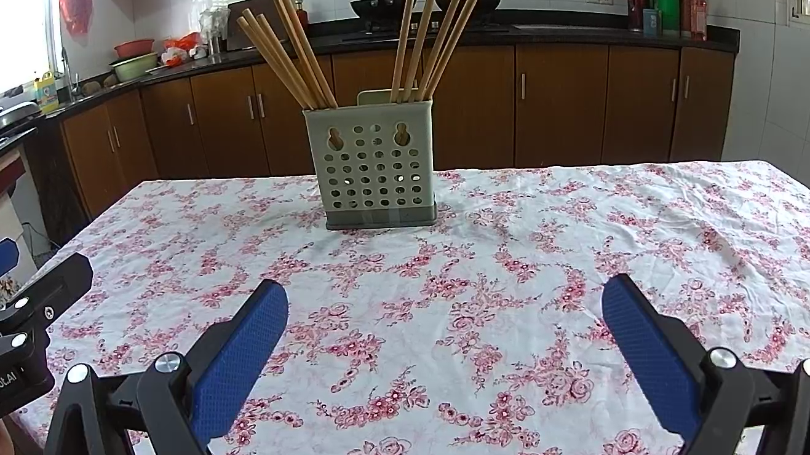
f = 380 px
[request] how wide is the utensil holder, more than 0.2 m? (Y/N)
[reply] N.
[request] Can you measure the floral cloth at column 448, row 406 to the utensil holder at column 373, row 147?
[reply] Around 0.250 m.
[request] which of the floral cloth and the utensil holder does the camera see from farther away
[reply] The utensil holder.
